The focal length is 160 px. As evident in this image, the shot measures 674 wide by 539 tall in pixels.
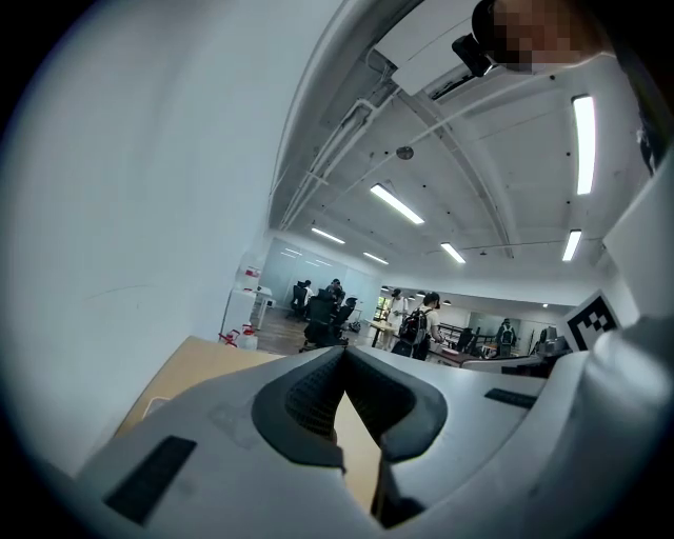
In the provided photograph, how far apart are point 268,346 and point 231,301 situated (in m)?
1.099

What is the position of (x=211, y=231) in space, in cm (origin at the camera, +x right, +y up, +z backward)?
(-55.3, 16.4, -56.3)

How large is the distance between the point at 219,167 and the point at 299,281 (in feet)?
13.414

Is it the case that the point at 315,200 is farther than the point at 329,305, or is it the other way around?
the point at 315,200

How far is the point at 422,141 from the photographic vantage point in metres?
1.745

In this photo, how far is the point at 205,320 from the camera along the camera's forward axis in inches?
32.34

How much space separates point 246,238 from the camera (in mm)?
1550

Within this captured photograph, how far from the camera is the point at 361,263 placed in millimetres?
4891

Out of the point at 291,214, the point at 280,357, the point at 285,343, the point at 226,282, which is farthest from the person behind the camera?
the point at 291,214

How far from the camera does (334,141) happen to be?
1425 mm

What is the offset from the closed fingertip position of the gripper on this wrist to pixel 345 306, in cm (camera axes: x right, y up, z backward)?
(8.9, -59.7, -259.8)

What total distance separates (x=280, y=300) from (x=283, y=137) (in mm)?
4035

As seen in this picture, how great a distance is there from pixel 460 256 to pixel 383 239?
2461 millimetres

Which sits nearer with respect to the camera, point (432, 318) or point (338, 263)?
point (432, 318)

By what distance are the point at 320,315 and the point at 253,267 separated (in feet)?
3.922

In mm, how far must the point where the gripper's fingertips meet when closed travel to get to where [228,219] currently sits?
924

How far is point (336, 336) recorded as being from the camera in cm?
253.7

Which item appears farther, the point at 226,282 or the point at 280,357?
the point at 226,282

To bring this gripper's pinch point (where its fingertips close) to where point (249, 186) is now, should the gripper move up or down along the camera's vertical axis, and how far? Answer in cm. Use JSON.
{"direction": "up", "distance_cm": 56.9}

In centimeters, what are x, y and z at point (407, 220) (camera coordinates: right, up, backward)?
(174.0, 127.8, -388.9)

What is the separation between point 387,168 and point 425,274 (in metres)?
3.740

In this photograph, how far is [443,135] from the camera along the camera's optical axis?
4.748ft

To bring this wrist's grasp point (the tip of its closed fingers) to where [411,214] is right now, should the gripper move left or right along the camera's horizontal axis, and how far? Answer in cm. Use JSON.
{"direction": "right", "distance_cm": 116.0}

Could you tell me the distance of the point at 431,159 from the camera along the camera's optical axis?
1.983 m

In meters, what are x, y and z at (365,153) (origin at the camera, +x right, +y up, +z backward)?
(0.425, 1.935, -2.288)

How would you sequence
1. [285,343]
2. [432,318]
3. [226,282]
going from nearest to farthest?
1. [226,282]
2. [432,318]
3. [285,343]

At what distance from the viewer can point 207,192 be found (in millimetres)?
406
